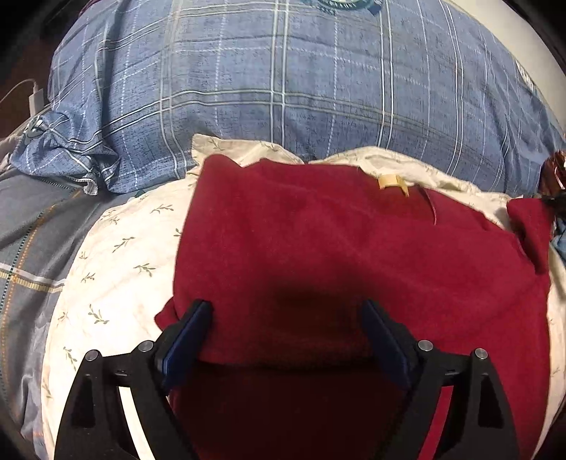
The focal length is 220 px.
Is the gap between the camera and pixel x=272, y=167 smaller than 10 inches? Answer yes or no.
yes
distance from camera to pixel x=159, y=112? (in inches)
8.8 inches
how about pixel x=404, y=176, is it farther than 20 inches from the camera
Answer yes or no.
no
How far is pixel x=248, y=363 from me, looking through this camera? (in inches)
4.0 inches
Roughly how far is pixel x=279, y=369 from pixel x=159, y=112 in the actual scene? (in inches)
12.3 inches
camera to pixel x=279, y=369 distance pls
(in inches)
3.9 inches
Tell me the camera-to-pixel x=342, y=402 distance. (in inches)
3.5 inches
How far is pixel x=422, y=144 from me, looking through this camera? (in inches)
10.7 inches
